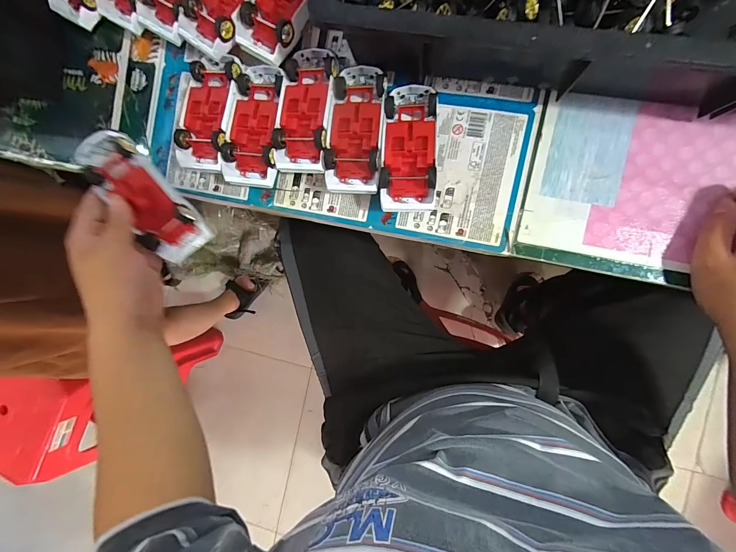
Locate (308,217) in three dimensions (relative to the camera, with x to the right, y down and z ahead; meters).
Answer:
(-0.067, -0.065, 0.358)

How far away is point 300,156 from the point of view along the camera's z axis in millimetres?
334

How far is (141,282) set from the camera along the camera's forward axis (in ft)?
0.995

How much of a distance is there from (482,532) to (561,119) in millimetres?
359

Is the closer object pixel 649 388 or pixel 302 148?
pixel 302 148

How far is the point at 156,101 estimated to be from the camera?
38.3 cm

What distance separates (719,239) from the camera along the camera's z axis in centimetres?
27.4

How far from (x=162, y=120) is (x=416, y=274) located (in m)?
0.824

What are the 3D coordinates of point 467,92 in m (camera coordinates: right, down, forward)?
(0.102, -0.189, 0.326)

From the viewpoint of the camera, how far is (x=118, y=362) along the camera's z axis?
0.289 meters

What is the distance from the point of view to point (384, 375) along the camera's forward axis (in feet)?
1.499

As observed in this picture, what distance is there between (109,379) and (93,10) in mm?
406

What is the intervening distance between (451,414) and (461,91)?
0.333 m

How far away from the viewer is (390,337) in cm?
46.7

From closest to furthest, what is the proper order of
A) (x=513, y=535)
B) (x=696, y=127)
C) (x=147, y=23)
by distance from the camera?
(x=513, y=535), (x=696, y=127), (x=147, y=23)

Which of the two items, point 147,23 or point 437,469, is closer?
point 437,469

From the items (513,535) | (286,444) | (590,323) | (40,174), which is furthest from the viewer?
(286,444)

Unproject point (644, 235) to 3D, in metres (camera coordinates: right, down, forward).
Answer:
(0.264, -0.039, 0.303)

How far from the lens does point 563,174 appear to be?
1.030 ft

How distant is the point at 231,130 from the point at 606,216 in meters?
0.388

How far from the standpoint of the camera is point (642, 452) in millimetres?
376

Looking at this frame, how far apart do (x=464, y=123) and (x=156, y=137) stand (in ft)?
1.185

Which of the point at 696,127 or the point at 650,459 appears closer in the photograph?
the point at 696,127
